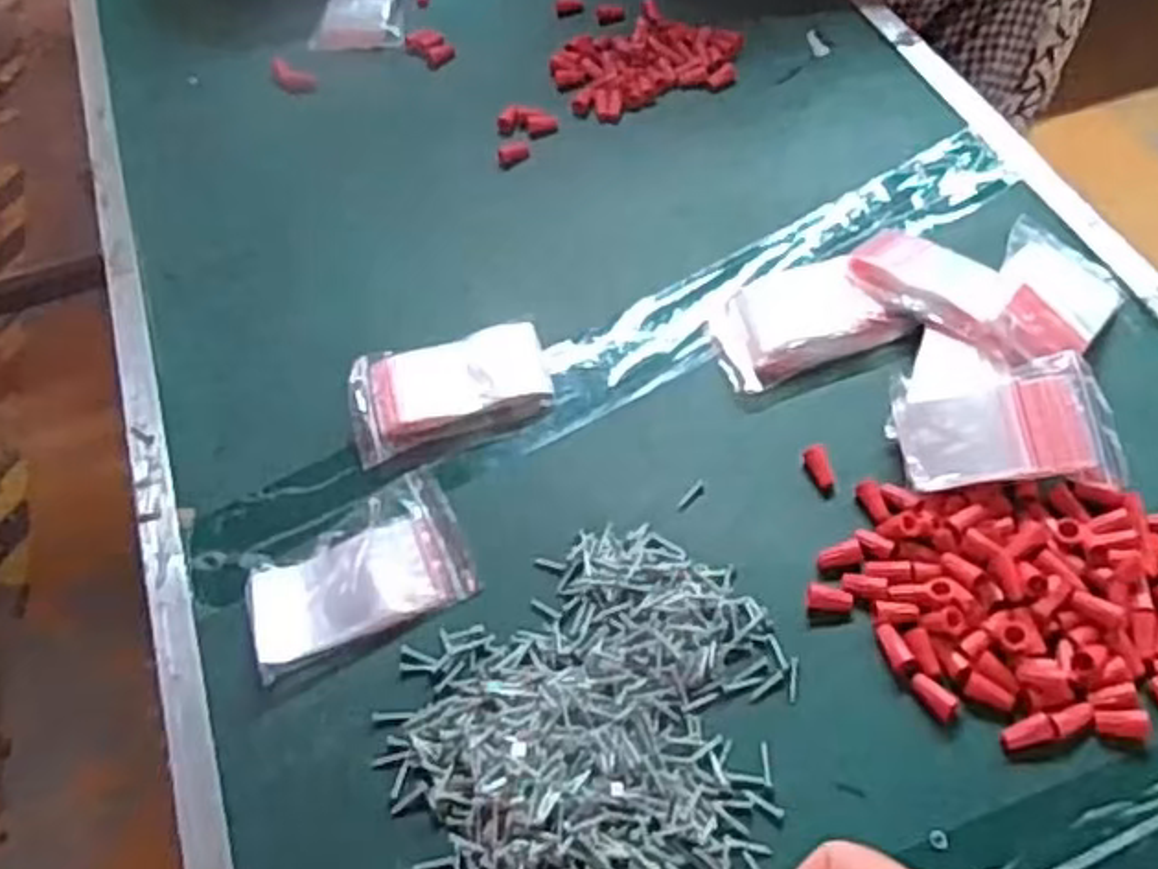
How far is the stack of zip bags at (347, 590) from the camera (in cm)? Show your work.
Edges: (249, 622), (462, 533)
Actual span ≈ 12.0 cm
Span in the image = √((462 − 249)² + (622 − 533)²) = 231 px
Focal length ≈ 1080 px
Distance from the camera = focal length × actual span ÷ span in the image = 1080 × 12.0 ÷ 231 = 56.1 cm
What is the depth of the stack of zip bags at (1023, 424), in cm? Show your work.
Edges: (892, 424), (1111, 418)
Actual span ≈ 11.8 cm
Span in the image = √((1111 − 892)² + (424 − 418)²) = 219 px
Distance from the camera = focal length × actual span ÷ span in the image = 1080 × 11.8 ÷ 219 = 58.2 cm
